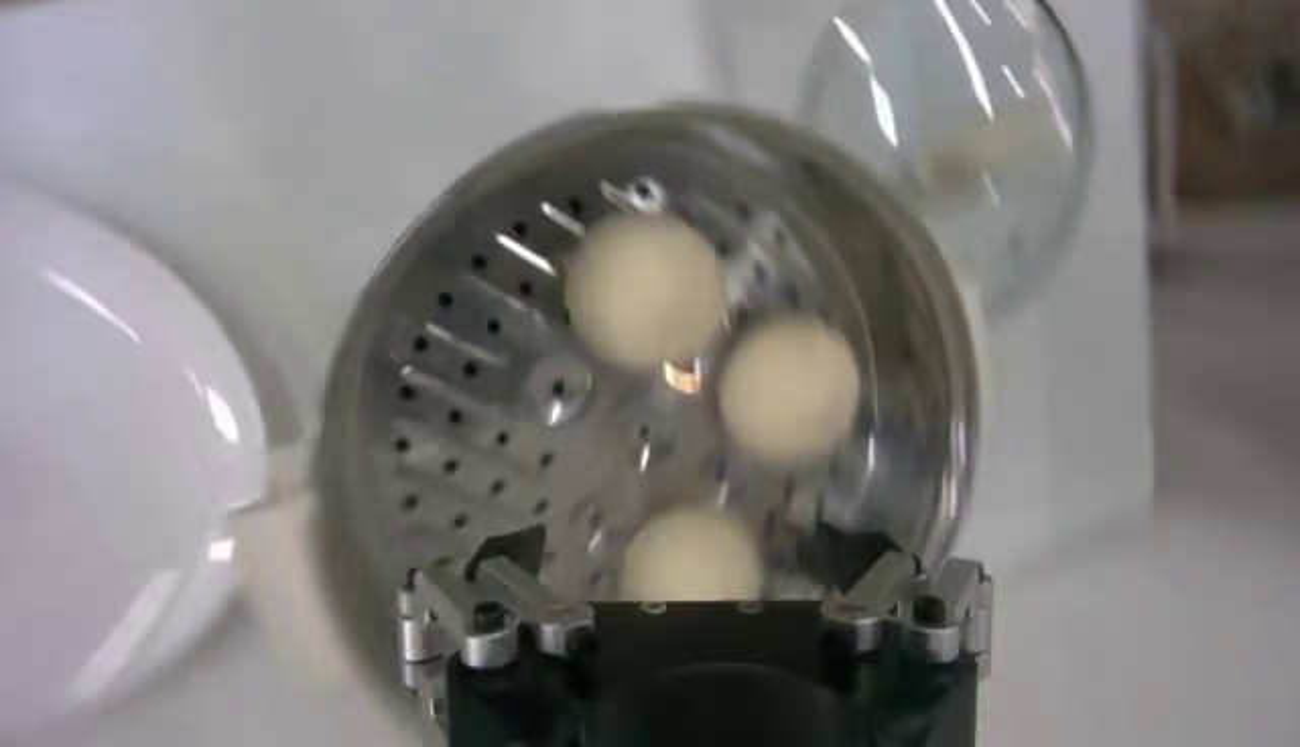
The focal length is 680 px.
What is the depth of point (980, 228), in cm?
56.2
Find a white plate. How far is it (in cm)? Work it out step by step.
Pixel: (133, 441)
Opposite edges: (133, 246), (133, 687)
Apparent size = 687 - 246 = 441 px
Actual size ~ 26.3 cm
Depth = focal length * actual size / apparent size = 680 * 26.3 / 441 = 40.6 cm
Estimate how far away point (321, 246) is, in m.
0.414
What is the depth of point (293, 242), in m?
0.408
